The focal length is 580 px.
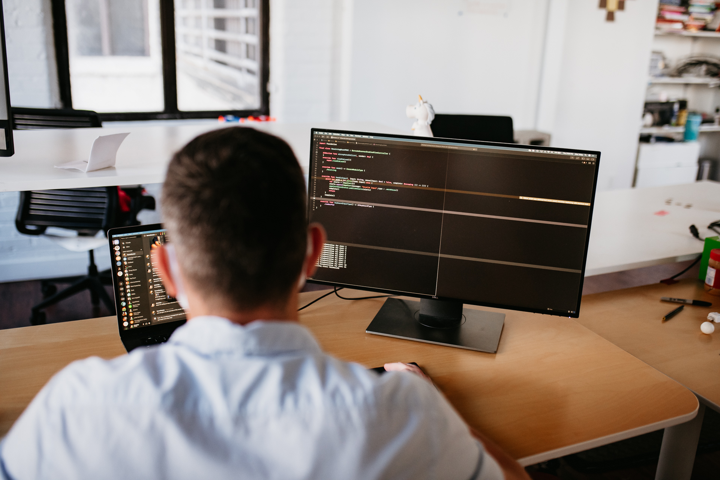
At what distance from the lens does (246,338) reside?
1.99 ft

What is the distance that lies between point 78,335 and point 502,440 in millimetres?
940

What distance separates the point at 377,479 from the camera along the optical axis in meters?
0.58

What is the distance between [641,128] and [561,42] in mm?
1255

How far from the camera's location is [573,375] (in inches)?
47.8

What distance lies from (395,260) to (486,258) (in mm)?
203

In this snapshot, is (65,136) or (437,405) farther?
(65,136)

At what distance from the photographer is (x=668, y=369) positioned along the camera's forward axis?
132 centimetres

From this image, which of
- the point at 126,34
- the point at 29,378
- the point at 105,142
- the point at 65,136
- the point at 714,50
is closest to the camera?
the point at 29,378

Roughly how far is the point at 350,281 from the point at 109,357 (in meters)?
0.54

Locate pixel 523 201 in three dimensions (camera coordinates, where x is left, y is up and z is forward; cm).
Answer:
(-35, 8, 125)

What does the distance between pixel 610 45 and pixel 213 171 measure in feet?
15.7

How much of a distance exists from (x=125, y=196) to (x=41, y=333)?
5.39 feet

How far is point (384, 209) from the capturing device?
1.30 meters

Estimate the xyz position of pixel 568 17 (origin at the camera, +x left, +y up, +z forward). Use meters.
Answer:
(-1.58, 1.69, 4.40)

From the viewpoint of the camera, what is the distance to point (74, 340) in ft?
4.21

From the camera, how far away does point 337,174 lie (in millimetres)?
1308

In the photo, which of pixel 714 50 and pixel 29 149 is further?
pixel 714 50

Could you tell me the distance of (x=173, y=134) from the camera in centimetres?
240

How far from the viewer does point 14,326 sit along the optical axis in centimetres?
281

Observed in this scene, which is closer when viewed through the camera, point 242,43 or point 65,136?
point 65,136

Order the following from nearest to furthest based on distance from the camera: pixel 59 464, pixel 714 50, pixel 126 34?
pixel 59 464, pixel 126 34, pixel 714 50

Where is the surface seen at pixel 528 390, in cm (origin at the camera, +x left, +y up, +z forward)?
(-33, -30, 115)
